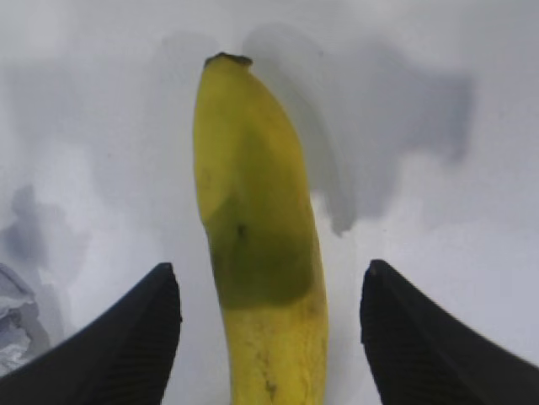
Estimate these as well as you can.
### How far off is the banana at [253, 200] from the fingertips in each gripper direction?
left by 0.1 inches; up by 0.9 inches; forward by 0.0 inches

